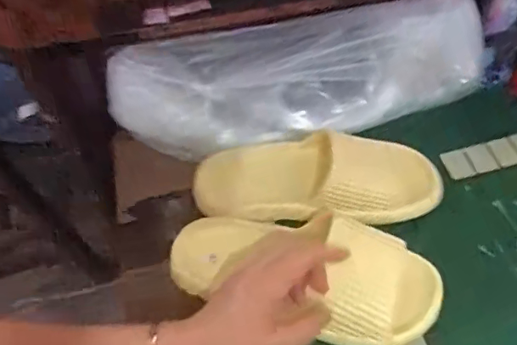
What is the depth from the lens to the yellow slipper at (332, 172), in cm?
56.9
